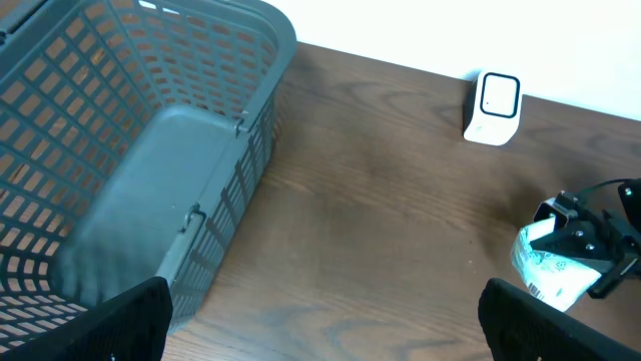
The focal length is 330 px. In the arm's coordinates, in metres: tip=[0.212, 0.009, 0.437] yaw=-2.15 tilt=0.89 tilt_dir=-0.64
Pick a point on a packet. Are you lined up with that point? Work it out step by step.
Packet: pixel (550, 266)
Going straight down, the gripper lands at: (296, 322)
Error right in the picture ≈ 0.303 m
Error up in the picture ≈ 0.063 m
Picture right, in the arm's axes = (cos(yaw), sin(yaw)) = (cos(-2.15), sin(-2.15)) = (-0.547, -0.837)
Picture up, in the arm's axes = (-sin(yaw), cos(yaw)) = (0.837, -0.547)
Move = error right · picture right + error up · picture up = 0.303 · (-0.547, -0.837) + 0.063 · (0.837, -0.547) = (-0.113, -0.288) m
New position = tip + move = (0.212, 0.009) + (-0.113, -0.288) = (0.099, -0.279) m
Distance to move = √((-0.113)² + (-0.288)²) = 0.309 m
Lined up (within 0.02 m)? 0.309 ≥ 0.02, so no
